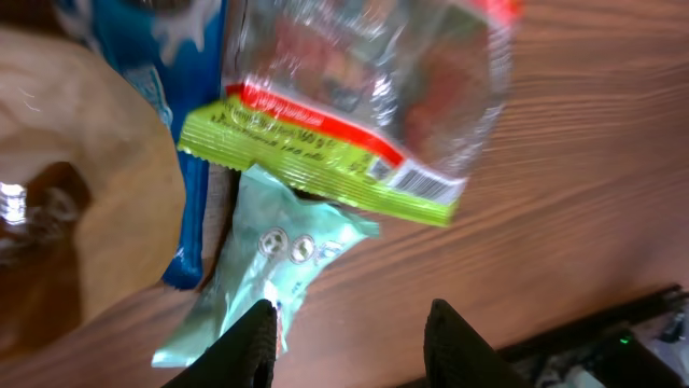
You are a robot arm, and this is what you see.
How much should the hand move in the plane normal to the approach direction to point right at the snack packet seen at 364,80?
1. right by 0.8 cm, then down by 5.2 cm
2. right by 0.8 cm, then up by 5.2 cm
2

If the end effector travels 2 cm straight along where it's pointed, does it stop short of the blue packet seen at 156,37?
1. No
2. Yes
2

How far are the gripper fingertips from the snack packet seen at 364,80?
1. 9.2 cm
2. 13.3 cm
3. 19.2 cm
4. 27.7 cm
1

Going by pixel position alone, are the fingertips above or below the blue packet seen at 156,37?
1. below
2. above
1

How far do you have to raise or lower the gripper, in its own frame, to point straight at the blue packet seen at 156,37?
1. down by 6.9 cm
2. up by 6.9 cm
2

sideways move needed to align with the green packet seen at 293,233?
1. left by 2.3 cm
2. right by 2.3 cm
1

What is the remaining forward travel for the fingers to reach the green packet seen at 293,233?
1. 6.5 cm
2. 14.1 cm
1

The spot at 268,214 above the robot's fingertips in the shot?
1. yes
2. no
1

